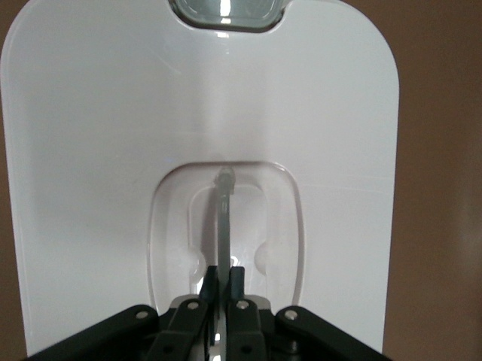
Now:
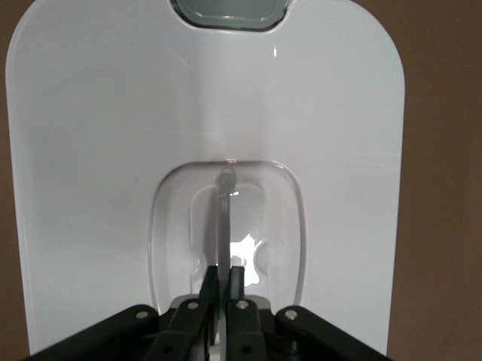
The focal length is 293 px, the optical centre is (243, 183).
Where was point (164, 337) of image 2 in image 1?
on the gripper
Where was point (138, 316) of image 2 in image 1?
on the gripper
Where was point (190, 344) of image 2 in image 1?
on the gripper
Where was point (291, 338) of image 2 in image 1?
on the gripper
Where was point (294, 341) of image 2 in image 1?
on the gripper
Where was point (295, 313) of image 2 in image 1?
on the gripper
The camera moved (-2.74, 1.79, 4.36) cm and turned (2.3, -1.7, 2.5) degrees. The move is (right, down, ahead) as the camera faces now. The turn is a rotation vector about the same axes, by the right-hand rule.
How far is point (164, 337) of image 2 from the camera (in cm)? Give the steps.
Match in image 1: it moves with the camera, so can't triangulate
Depth ≈ 9.1 cm
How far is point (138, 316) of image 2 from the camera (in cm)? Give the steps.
Match in image 1: it moves with the camera, so can't triangulate
Depth ≈ 10.9 cm
